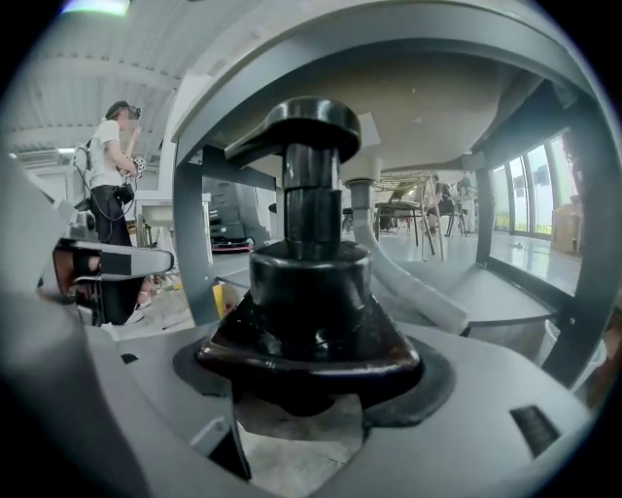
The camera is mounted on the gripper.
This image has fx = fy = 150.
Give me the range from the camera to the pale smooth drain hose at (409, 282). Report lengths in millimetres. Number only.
168

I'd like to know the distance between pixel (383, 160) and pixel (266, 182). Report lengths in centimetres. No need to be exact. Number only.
37

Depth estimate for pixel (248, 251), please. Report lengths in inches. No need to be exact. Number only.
54

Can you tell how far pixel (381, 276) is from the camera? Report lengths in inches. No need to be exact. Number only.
8

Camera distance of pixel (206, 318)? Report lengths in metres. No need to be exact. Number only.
0.29

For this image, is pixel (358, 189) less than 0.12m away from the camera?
Nope

